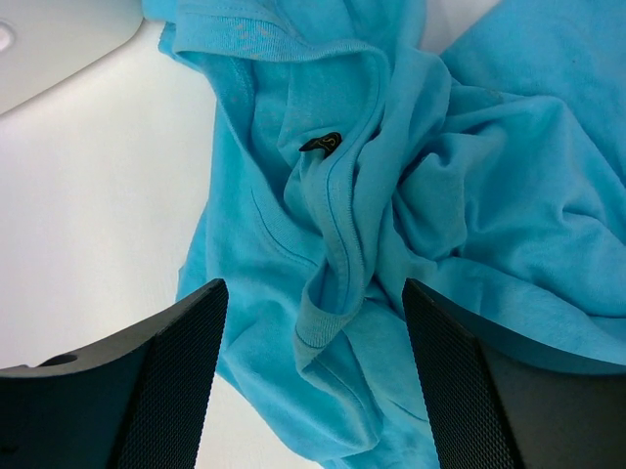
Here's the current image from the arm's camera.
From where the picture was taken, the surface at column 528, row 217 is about 0.168 meters away.
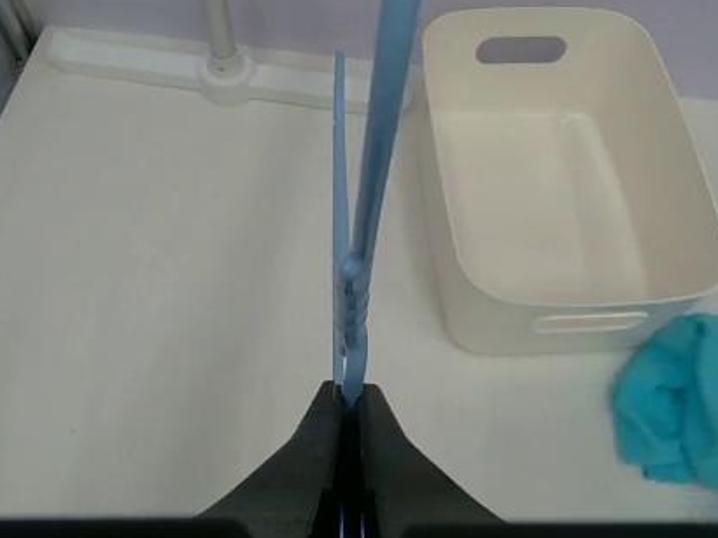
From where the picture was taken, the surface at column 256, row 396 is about 0.540 meters away.
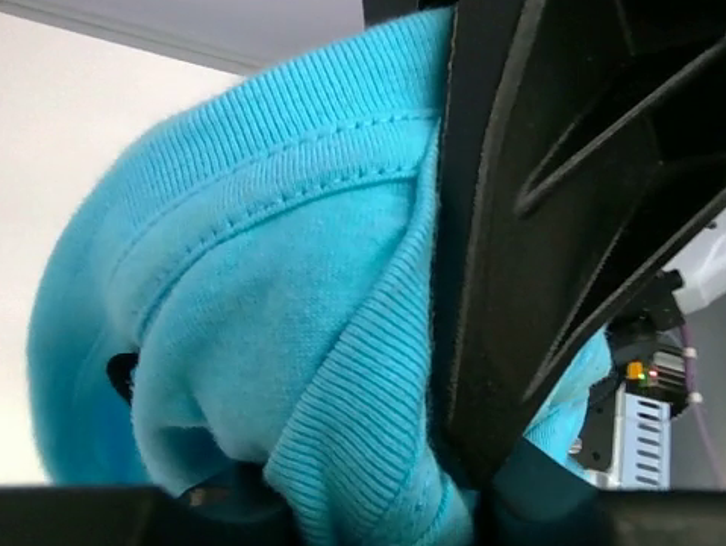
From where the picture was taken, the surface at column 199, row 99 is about 0.631 meters away.
